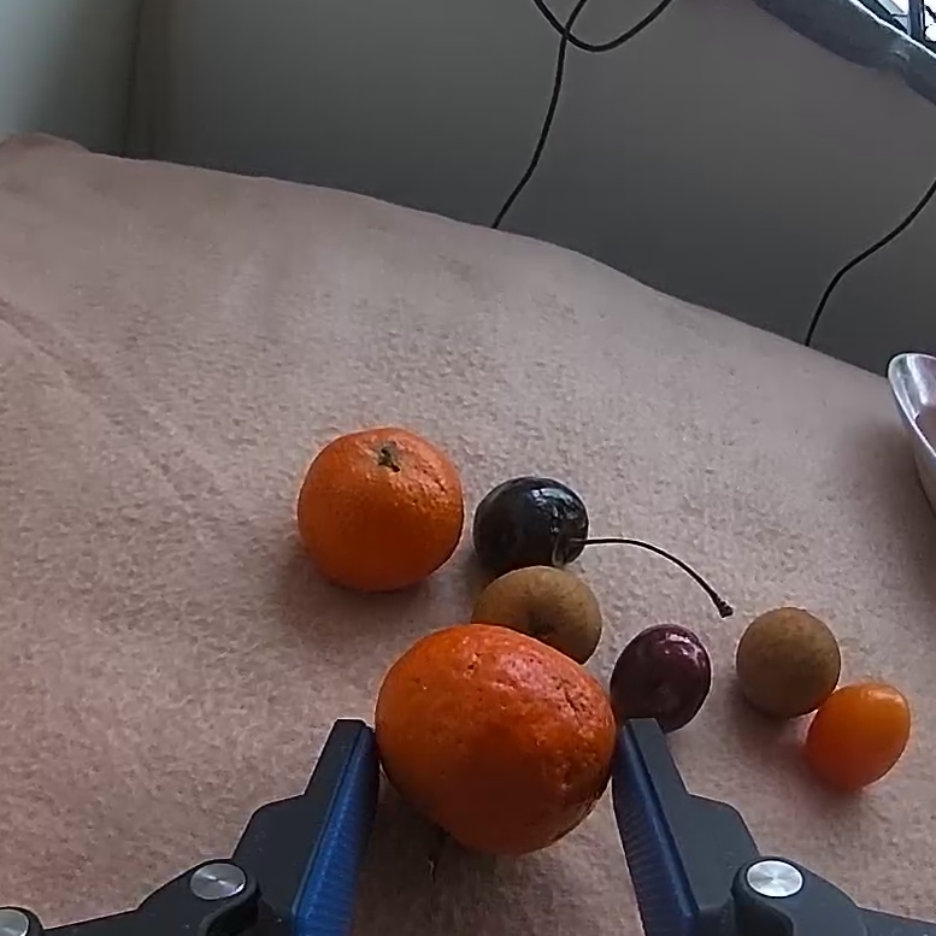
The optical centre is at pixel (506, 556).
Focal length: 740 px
**What translation vector, in centimeters, points from the camera to the tangerine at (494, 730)? Axes: x right, y down, z forward.**
(0.0, 2.6, 10.4)

